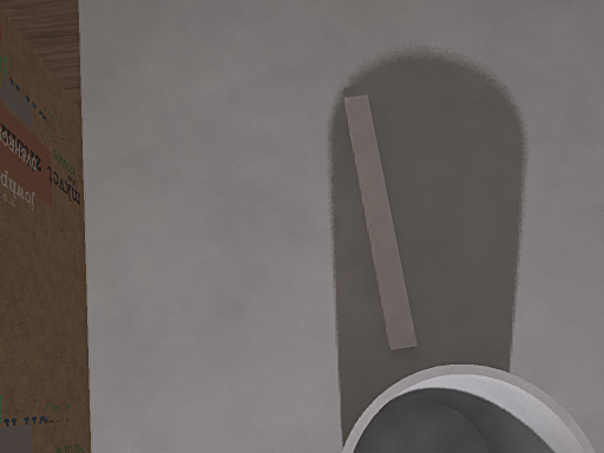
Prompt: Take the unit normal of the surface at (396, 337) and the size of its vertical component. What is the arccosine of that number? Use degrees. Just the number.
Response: 0

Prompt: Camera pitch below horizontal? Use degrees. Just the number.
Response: 73

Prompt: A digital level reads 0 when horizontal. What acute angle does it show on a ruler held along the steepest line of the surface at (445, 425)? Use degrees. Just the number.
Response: 0

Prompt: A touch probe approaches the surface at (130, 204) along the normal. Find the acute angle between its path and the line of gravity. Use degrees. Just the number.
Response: 0

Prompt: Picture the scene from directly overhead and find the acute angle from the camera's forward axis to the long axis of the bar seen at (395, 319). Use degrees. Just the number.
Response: 7

